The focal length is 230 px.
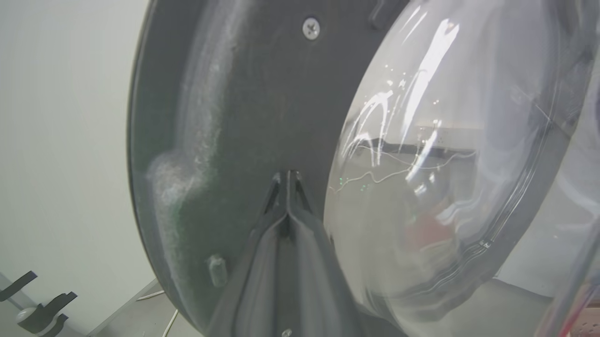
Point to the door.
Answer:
(225, 117)

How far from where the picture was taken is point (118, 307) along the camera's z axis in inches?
27.16

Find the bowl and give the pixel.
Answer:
(445,164)
